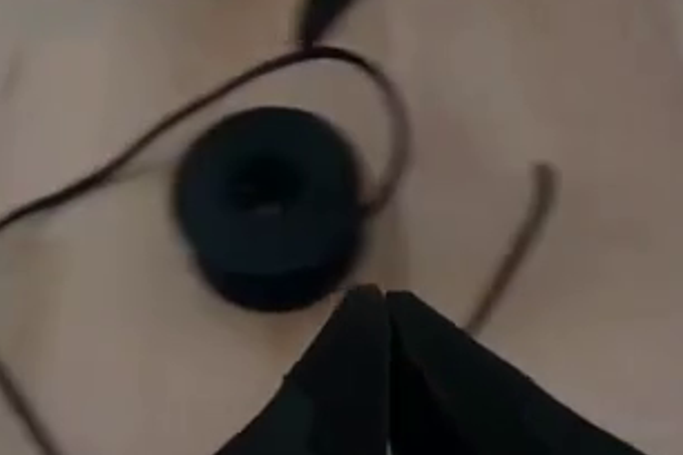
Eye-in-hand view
Does the black labelled disc fit in 4 centimetres of space side to side?
no
How far is the black labelled disc from where the picture was taken? [centimetres]
~26.1 centimetres
